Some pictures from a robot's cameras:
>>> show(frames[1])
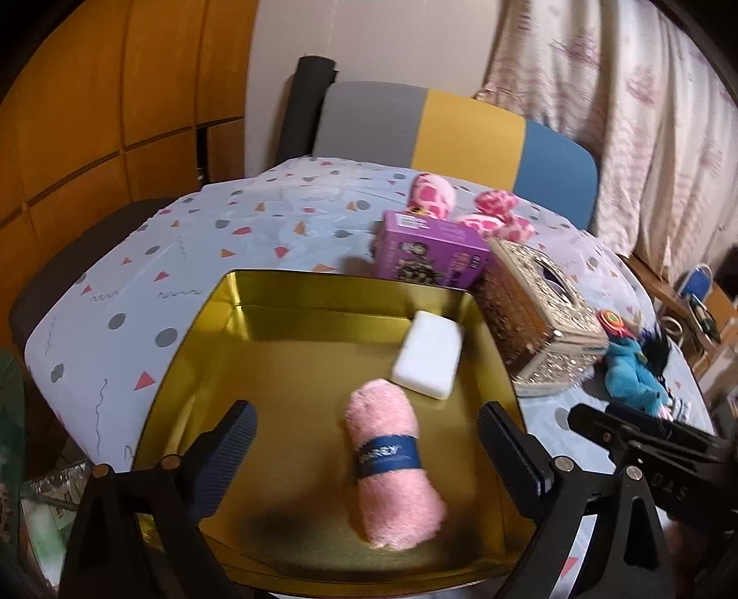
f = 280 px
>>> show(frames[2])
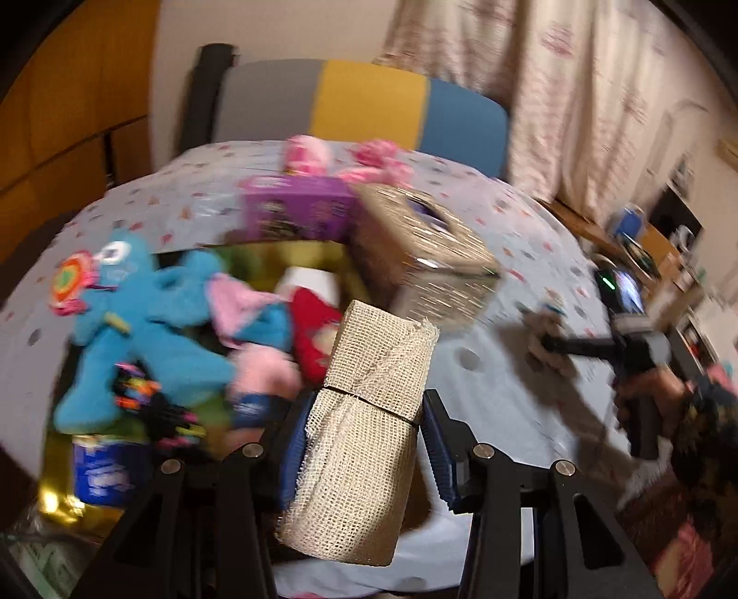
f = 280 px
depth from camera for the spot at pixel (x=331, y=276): 30.1 cm
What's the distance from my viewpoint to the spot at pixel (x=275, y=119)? 77.0 cm
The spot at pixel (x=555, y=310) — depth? 33.8 cm
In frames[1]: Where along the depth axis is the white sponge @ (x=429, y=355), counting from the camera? 26.9 cm
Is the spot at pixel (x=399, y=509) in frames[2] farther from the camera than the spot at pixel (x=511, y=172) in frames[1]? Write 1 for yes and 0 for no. 0
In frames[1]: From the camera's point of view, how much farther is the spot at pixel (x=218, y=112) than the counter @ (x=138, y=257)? 49.7 cm
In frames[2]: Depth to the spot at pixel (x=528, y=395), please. 27.1 cm
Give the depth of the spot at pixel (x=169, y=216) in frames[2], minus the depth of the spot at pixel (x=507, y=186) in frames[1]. -47.5 cm
